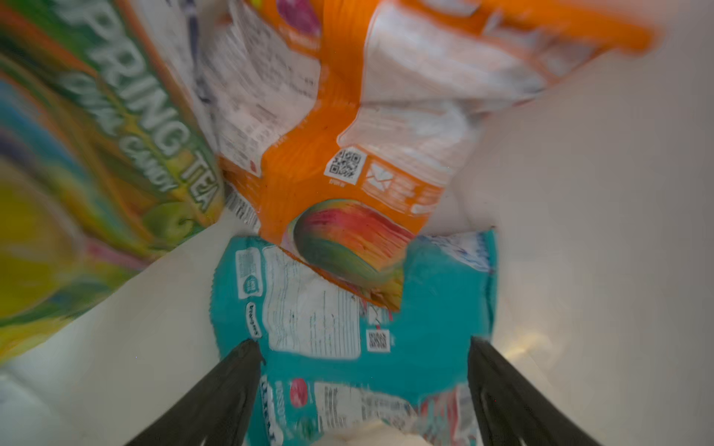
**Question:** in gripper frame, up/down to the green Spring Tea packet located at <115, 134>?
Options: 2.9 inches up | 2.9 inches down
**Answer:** 2.9 inches up

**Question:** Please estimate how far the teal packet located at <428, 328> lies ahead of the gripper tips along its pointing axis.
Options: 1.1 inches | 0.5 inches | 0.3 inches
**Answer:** 1.1 inches

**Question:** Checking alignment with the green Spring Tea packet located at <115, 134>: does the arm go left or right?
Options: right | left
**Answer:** left

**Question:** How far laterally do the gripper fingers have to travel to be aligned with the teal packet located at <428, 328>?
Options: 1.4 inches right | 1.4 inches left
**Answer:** 1.4 inches right

